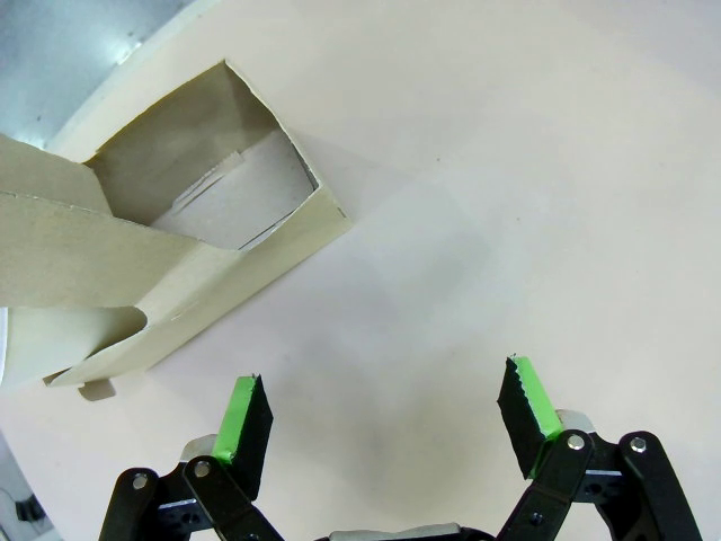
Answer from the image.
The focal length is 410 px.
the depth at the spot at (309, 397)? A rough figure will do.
24 centimetres
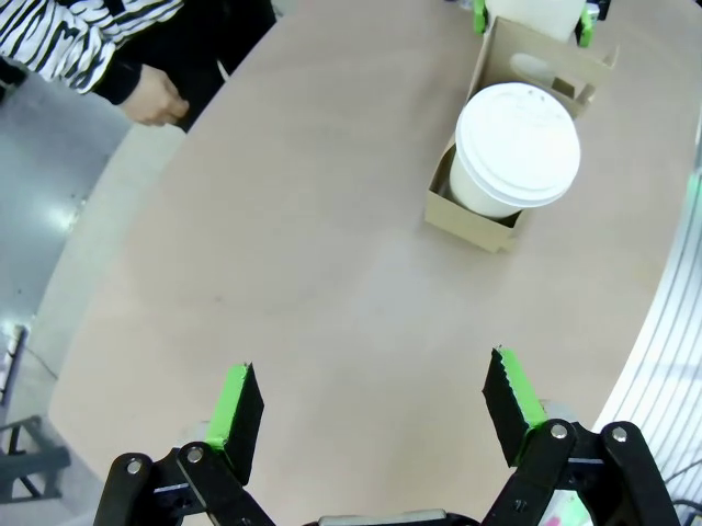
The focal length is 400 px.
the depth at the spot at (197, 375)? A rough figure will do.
43 centimetres
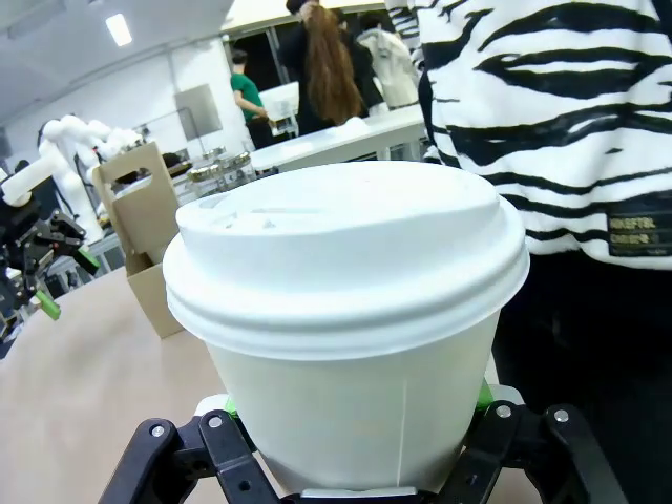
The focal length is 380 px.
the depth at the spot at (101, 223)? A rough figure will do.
207 centimetres
